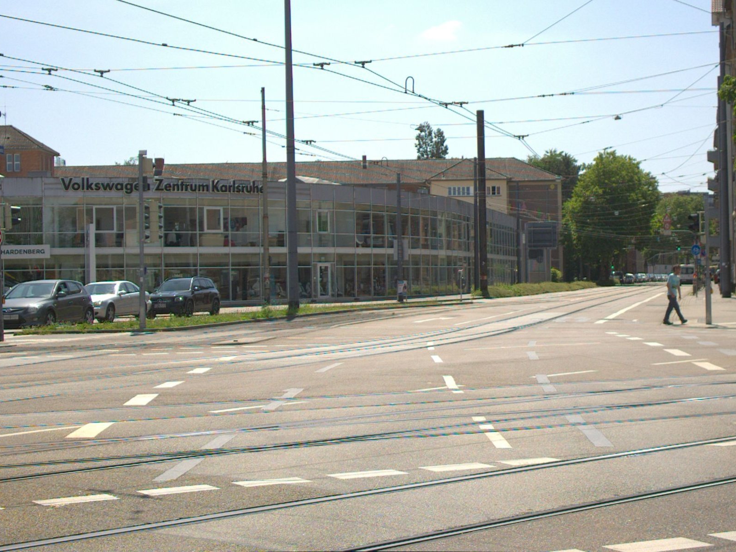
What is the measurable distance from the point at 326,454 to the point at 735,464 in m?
3.16

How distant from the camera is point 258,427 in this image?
14725mm

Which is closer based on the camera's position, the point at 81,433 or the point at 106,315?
the point at 81,433

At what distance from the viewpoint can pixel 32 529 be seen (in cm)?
887

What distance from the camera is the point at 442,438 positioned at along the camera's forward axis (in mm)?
13594

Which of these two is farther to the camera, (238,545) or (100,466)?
(100,466)

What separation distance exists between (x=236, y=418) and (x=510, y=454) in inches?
171

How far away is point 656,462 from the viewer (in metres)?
11.5

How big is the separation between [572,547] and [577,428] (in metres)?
6.34

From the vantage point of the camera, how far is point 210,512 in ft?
31.0

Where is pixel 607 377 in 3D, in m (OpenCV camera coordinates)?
(3.21, 1.36, 21.16)

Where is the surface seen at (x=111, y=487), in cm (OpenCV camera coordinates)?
(-173, 142, 1061)

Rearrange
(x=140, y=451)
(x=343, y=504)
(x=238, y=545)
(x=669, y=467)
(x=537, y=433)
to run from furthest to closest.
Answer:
1. (x=537, y=433)
2. (x=140, y=451)
3. (x=669, y=467)
4. (x=343, y=504)
5. (x=238, y=545)

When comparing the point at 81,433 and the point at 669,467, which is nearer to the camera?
the point at 669,467

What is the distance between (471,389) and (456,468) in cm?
818

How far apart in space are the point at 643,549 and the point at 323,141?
41010 millimetres

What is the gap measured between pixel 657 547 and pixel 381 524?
60.2 inches

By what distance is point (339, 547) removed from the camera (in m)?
8.06

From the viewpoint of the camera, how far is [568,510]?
30.8 feet

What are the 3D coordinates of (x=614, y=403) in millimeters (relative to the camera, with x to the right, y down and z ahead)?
(2665, 1363, 17031)

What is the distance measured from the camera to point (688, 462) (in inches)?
454

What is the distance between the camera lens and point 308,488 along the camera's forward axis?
10414mm

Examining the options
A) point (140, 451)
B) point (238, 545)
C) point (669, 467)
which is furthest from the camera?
point (140, 451)
